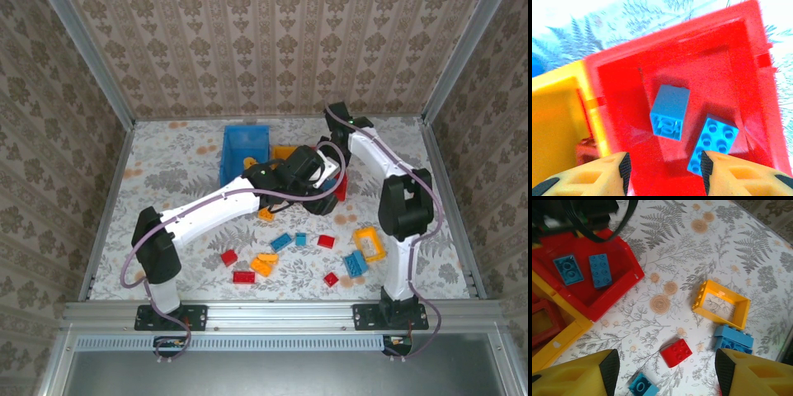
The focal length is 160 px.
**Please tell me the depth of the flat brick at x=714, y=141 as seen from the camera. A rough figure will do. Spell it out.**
sixteen centimetres

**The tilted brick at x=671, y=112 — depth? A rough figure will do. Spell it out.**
fifteen centimetres

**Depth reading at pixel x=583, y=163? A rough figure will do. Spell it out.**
twenty centimetres

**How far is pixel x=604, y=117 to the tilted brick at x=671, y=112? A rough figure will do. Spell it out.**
six centimetres

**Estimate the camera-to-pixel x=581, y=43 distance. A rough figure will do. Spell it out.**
twenty-one centimetres

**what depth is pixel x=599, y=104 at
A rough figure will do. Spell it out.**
twelve centimetres

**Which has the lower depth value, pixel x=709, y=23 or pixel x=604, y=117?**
pixel x=709, y=23

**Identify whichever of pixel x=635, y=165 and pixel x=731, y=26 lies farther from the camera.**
pixel x=635, y=165

